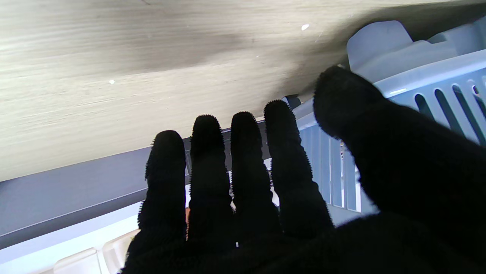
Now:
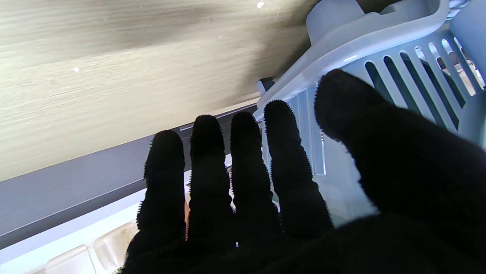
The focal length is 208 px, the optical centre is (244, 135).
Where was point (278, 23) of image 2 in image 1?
[318, 45]
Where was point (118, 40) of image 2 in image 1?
[158, 56]
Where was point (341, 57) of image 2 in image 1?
[388, 89]
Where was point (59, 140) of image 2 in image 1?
[82, 144]
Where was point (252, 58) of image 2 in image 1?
[283, 77]
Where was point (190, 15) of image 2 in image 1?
[234, 34]
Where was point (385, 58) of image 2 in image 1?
[436, 91]
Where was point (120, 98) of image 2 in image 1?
[147, 109]
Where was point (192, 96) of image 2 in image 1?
[216, 109]
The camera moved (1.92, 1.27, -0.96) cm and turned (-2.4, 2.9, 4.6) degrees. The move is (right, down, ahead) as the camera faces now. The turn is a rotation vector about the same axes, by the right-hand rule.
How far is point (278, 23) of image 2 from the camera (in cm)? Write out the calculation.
Same point in image 1: (318, 45)
Lens distortion: small
Corrected for the turn = (318, 45) rotated by (2.4, -2.9, -4.6) degrees = (300, 31)
Parallax in x = 300 - 278 = 22 px
Pixels from centre = 300 - 244 = 56 px
Depth = (focal length * move right - pixels from centre * move ahead) / parallax = (208 * 1.92 - 56 * (-0.96)) / 22 = (399.36 - (-53.76)) / 22 = 453.12 / 22 = 20.6 cm
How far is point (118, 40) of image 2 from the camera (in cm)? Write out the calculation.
Same point in image 1: (158, 56)
Lens distortion: small
Corrected for the turn = (158, 56) rotated by (2.4, -2.9, -4.6) degrees = (137, 52)
Parallax in x = 137 - 118 = 19 px
Pixels from centre = 137 - 244 = -107 px
Depth = (focal length * move right - pixels from centre * move ahead) / parallax = (208 * 1.92 - (-107) * (-0.96)) / 19 = (399.36 - 102.72) / 19 = 296.64 / 19 = 15.6 cm
